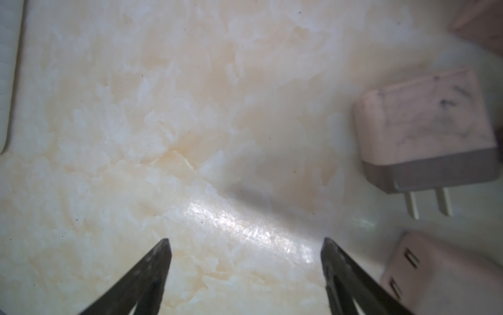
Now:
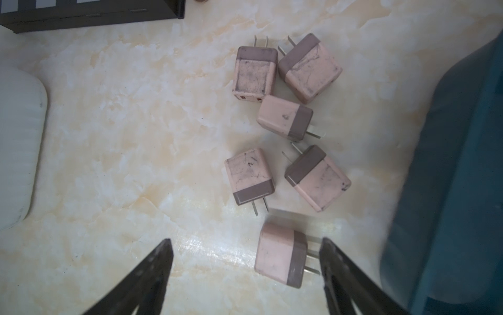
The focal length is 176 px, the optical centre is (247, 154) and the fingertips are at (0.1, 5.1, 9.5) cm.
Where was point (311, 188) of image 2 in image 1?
out of view
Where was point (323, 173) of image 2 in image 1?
out of view
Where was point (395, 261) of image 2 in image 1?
out of view
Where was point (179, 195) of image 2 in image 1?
[237, 155]
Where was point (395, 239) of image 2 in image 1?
out of view
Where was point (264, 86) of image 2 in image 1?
out of view
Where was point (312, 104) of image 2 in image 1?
out of view
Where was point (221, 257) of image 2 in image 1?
[303, 268]
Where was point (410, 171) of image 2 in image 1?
out of view
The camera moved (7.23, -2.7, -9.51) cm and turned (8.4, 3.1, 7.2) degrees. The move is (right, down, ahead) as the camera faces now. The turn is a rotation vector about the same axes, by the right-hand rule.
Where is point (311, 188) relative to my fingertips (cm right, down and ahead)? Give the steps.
Match in image 1: out of view, so can't triangulate
Estimated depth ≈ 16.0 cm
Right of the camera ≈ 5.9 cm
Down from the camera ≈ 2.9 cm
From the fingertips = (right, down, depth) − fingertips = (5.9, 2.9, 16.0) − (0.1, 5.1, 9.5) = (5.8, -2.2, 6.5) cm
If I closed now, would that point be between the fingertips? no
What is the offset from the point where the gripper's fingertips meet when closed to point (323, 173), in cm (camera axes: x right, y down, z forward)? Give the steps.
Match in image 1: out of view, so can't triangulate
Estimated depth ≈ 15.8 cm
Right of the camera = (x − centre x) × depth / focal length = (323 − 247) × 15.8 / 176 = 6.8 cm
Down from the camera = (y − centre y) × depth / focal length = (173 − 154) × 15.8 / 176 = 1.7 cm
From the fingertips = (right, down, depth) − fingertips = (6.8, 1.7, 15.8) − (0.1, 5.1, 9.5) = (6.7, -3.4, 6.3) cm
If I closed now, would that point be between the fingertips? no
